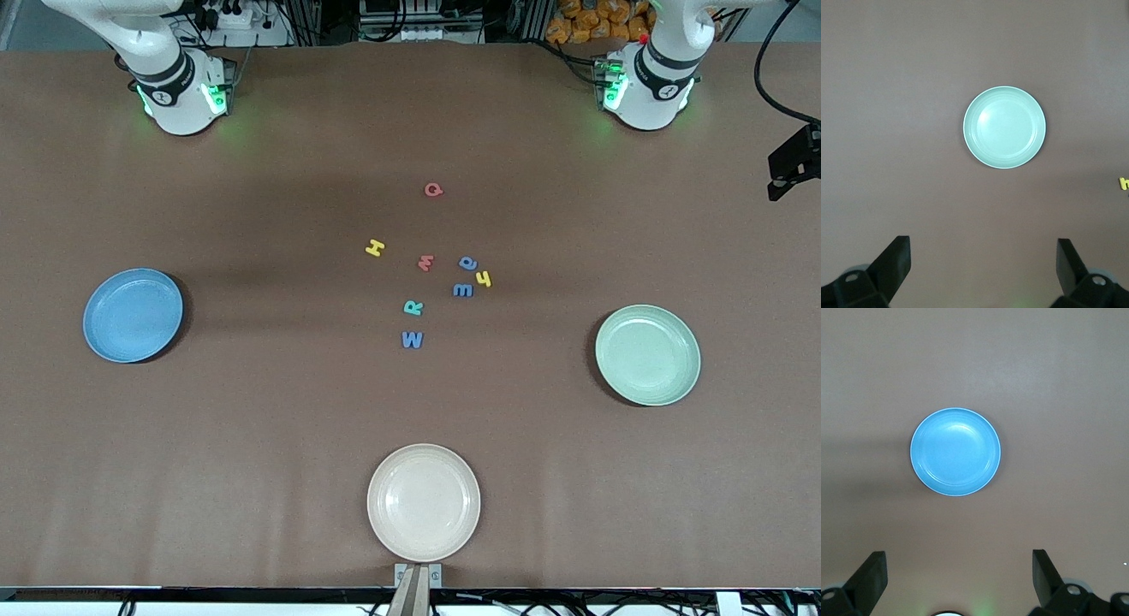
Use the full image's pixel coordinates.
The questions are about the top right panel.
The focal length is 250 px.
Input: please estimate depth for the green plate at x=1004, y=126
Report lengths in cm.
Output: ~62.4 cm.
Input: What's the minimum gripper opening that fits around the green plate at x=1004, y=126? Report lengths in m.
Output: ~0.201 m.
